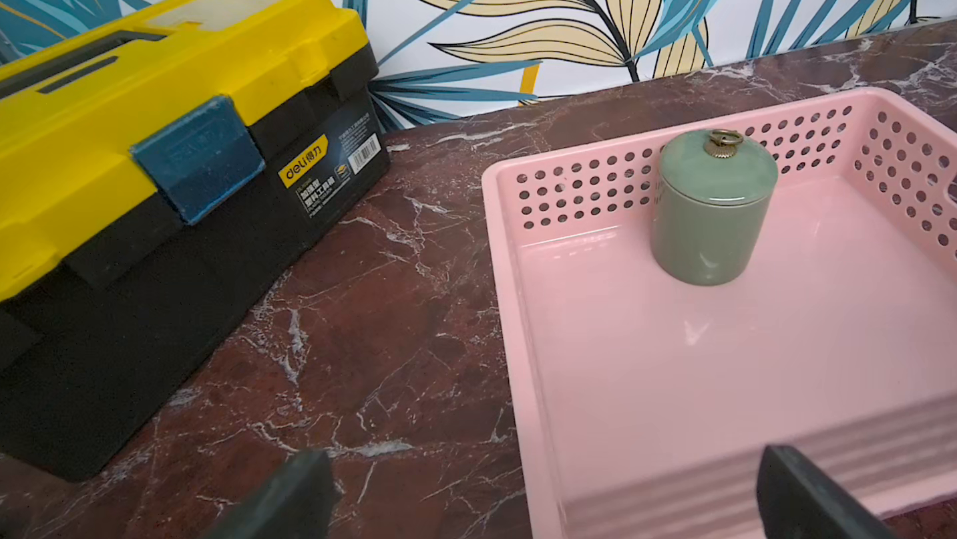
the pink basket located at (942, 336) left or right of hand: right
estimated depth of the yellow-green canister: 29.9 cm
lateral correction for the yellow-green canister: right by 11.5 cm
TCP to the pink basket along tool axis: 17.2 cm
